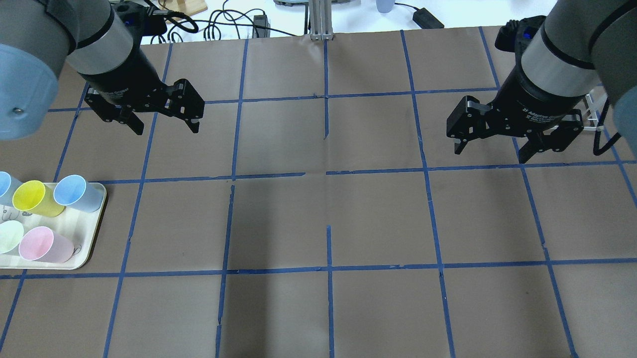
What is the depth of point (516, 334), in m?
0.713
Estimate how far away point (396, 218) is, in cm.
82.5
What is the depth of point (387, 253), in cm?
79.3
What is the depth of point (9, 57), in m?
0.252
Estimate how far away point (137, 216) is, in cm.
86.5
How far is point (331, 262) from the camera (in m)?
0.792
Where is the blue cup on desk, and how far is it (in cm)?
(383, 6), 118.8 cm
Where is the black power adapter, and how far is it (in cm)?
(261, 28), 118.6 cm
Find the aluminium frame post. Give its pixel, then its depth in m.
(320, 11), 0.970 m
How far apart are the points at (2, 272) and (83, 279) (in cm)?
20.7
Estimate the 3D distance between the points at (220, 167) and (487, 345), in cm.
73.2
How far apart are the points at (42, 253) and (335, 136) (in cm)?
72.4
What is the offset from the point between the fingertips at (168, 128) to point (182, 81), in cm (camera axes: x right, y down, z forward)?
5.8, -4.9, -9.1
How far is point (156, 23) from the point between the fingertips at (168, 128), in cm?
16.8
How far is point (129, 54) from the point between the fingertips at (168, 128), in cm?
17.2
